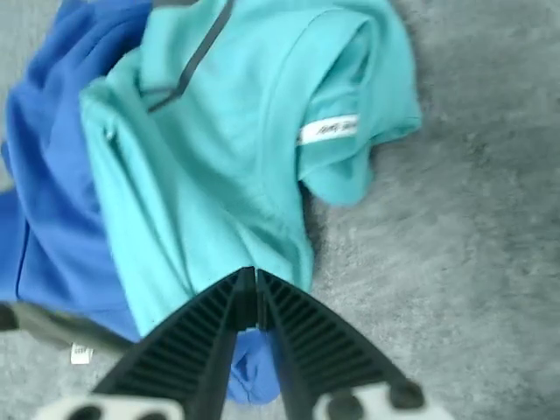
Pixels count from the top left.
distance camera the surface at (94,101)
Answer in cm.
14.5
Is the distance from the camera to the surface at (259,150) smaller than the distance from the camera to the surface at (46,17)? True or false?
True
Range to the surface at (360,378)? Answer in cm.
8.1
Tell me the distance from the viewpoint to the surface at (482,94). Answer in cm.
21.4
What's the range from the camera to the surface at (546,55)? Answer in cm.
20.7
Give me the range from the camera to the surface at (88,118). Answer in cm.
14.3
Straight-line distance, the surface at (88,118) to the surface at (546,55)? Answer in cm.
22.5
